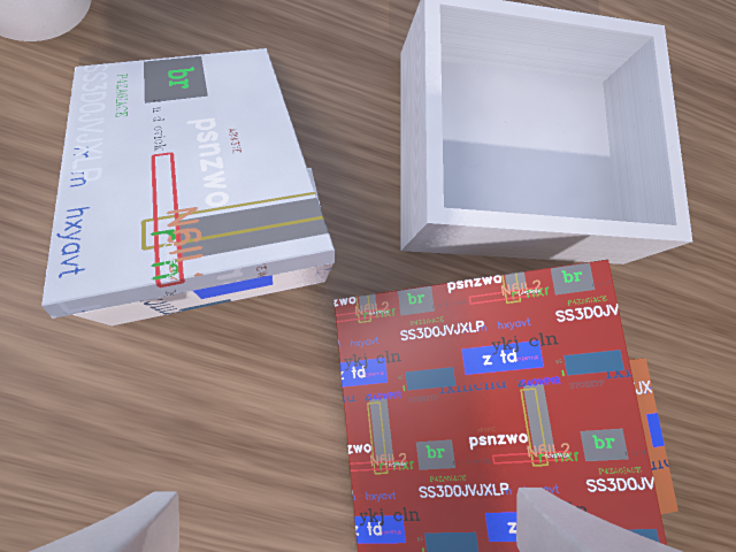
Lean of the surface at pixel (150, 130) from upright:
63 degrees
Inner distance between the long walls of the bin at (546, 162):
10.7 cm
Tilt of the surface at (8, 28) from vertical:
10 degrees
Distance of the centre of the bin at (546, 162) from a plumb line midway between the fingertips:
20.0 cm
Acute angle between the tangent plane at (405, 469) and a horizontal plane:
26 degrees
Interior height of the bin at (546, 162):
4.2 cm
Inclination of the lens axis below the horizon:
75 degrees
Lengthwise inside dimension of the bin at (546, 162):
12.1 cm
